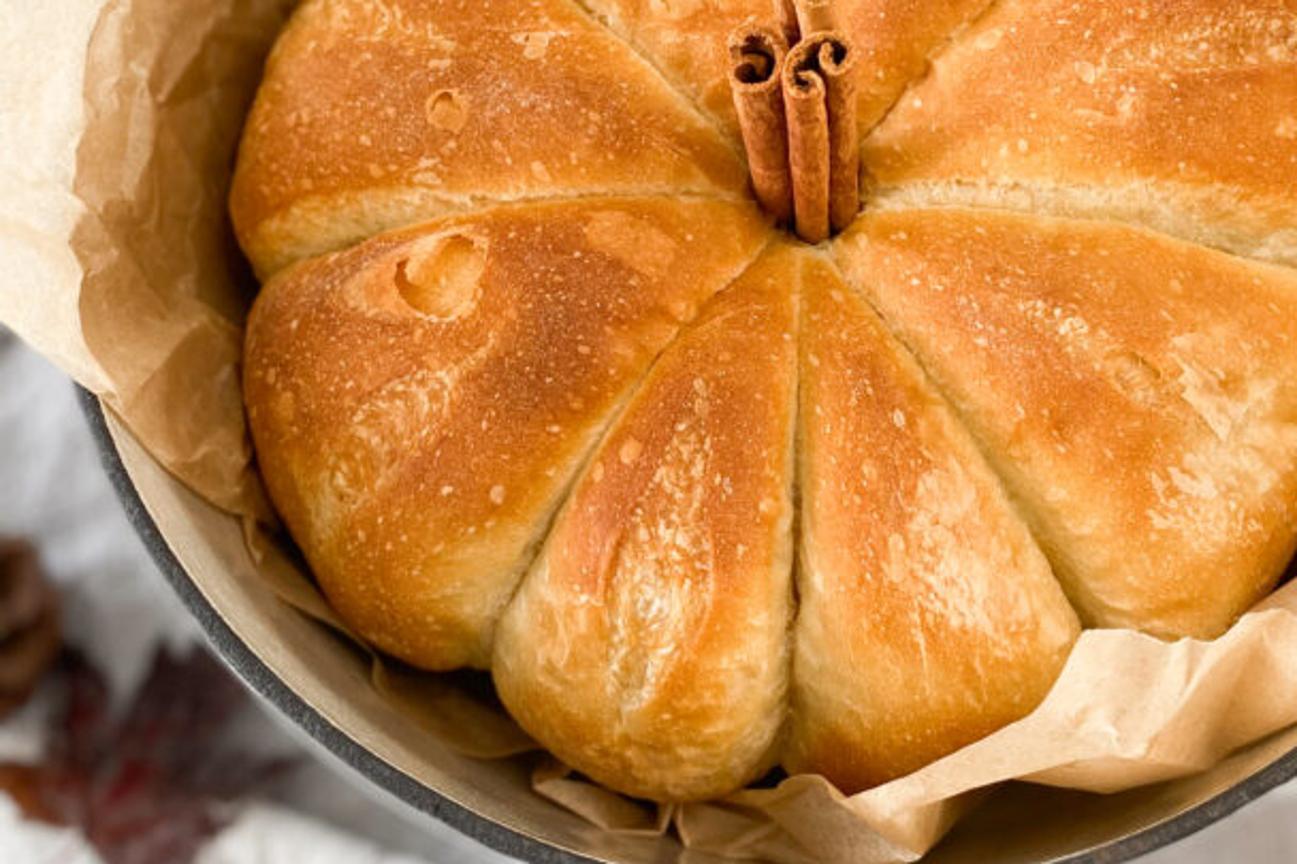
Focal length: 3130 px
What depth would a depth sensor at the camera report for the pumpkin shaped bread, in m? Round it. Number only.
0.53
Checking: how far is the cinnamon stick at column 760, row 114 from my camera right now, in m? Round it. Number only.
0.51
